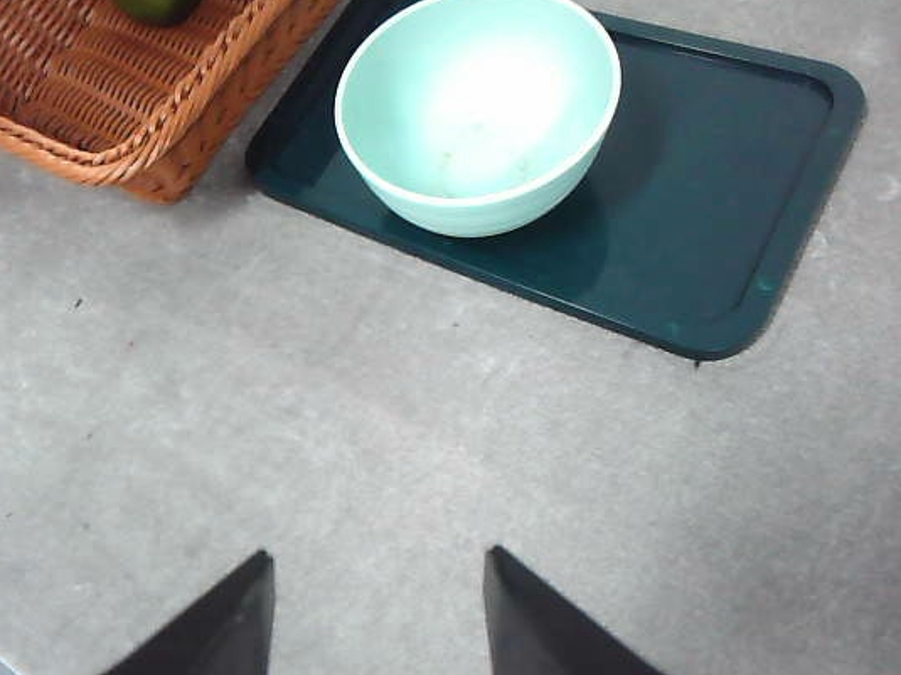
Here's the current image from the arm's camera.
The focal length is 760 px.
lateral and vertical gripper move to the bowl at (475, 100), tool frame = Right: 5 cm, up: 7 cm
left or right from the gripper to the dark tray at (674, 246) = Right
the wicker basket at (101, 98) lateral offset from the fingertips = Left: 16 cm
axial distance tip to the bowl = 30 cm
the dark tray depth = 34 cm
